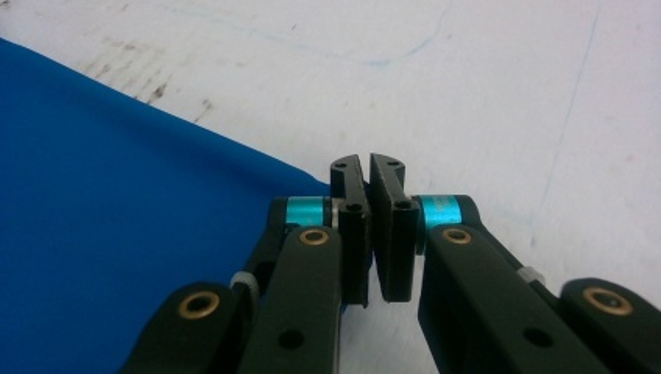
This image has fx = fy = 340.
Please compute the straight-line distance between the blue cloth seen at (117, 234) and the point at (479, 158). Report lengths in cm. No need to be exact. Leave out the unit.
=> 15
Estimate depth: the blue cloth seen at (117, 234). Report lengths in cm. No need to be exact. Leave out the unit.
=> 14
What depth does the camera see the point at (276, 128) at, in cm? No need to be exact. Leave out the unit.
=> 16
